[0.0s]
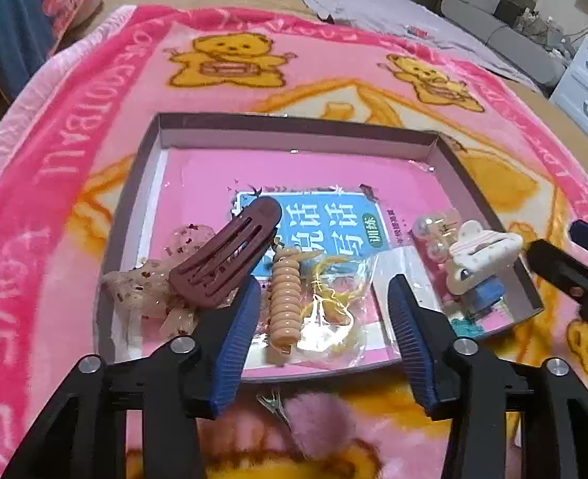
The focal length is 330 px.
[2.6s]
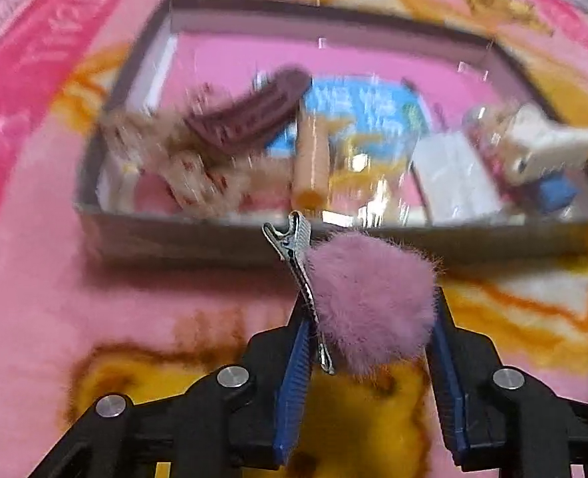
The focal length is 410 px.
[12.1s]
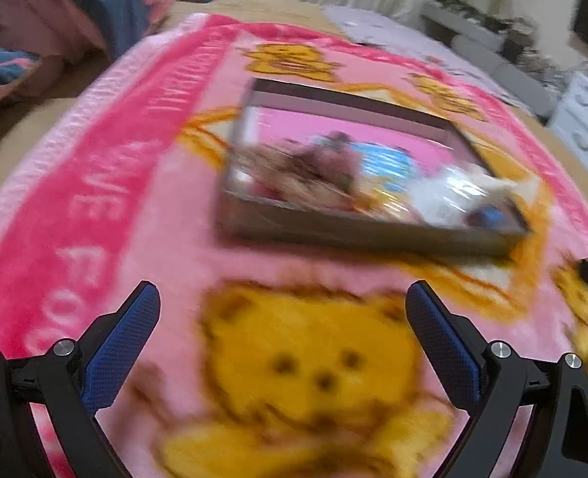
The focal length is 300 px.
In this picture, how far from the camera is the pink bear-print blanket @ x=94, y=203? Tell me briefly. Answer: Approximately 20.7 cm.
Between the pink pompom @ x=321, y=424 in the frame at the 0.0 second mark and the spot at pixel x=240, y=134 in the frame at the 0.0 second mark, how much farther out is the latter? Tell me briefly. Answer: 14.5 cm farther.
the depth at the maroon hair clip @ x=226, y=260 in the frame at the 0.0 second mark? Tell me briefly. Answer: Close to 19.4 cm.
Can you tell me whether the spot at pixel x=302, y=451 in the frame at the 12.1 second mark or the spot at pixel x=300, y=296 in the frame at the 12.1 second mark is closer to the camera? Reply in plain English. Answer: The spot at pixel x=302, y=451 in the frame at the 12.1 second mark, I think.
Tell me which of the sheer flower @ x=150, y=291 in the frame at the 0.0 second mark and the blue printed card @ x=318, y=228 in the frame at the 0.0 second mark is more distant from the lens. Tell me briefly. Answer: The blue printed card.
